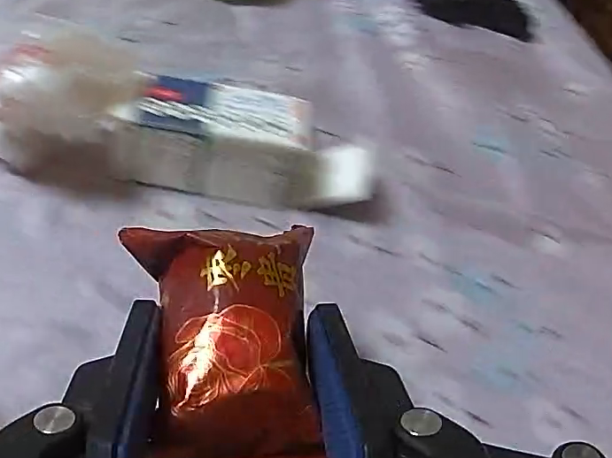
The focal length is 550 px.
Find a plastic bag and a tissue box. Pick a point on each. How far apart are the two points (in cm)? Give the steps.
Plastic bag: at (56, 82), depth ≈ 19.1 cm
Tissue box: at (233, 142), depth ≈ 20.9 cm
Difference across the image ≈ 6.9 cm
Depth difference = 20.9 - 19.1 = 1.8 cm
Distance = √(difference across the image² + depth difference²) = √(6.9² + 1.8²) = 7.1 cm
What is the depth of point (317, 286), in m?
0.20
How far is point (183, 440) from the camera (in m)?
0.09
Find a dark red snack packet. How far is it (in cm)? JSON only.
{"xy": [238, 425], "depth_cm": 9.1}
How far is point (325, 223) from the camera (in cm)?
22.5
